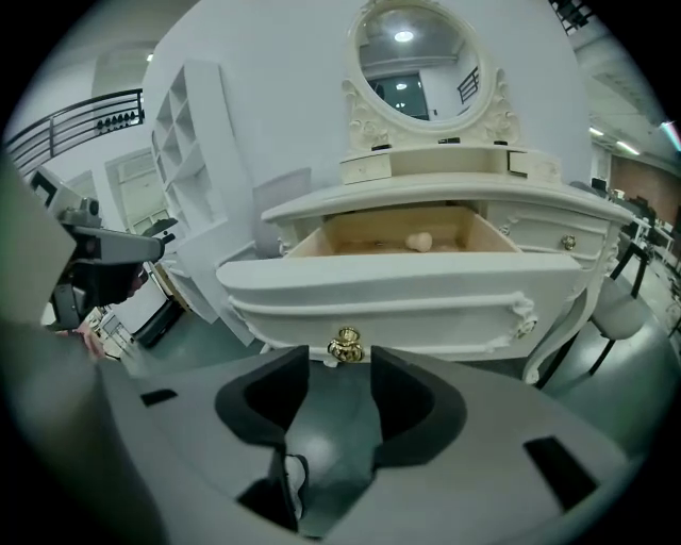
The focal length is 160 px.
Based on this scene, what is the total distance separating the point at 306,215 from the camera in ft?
1.043

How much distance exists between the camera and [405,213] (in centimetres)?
32.1

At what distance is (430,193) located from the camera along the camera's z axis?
0.746 ft

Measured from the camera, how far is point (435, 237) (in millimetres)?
329

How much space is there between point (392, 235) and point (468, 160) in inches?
16.64

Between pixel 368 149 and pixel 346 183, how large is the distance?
0.564 ft

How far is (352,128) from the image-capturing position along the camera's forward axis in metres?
0.497

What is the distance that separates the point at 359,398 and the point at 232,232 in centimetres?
110.7

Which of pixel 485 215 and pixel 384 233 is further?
pixel 384 233

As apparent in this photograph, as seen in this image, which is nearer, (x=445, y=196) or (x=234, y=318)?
(x=445, y=196)

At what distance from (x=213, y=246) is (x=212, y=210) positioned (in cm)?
76.4

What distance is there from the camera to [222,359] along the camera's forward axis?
3.036 feet

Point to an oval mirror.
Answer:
[420, 64]

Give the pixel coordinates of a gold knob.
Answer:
(346,344)

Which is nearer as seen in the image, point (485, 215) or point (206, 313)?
point (485, 215)

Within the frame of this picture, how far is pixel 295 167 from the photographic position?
2.368ft

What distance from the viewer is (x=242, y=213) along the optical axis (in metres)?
0.863

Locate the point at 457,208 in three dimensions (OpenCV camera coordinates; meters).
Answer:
(0.244, -0.130, 0.280)

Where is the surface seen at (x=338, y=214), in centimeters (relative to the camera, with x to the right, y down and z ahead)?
(-0.3, -13.5, 37.4)
